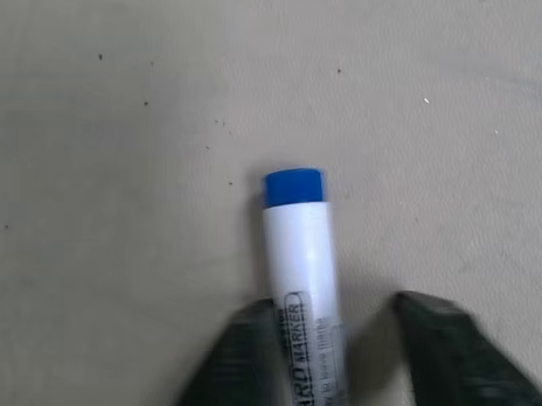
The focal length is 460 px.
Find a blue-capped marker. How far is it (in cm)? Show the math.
Pixel: (300, 252)
Edge pixels: (287, 354), (342, 348)
Size in pixels = √((342 - 287)² + (354 - 348)²) = 55 px
Real size ≈ 1.2 cm
Distance from the camera = focal length × real size / size in pixels = 460 × 1.2 / 55 = 10.0 cm
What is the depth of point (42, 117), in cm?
10.4
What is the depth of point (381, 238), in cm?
10.4
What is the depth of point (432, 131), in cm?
10.3
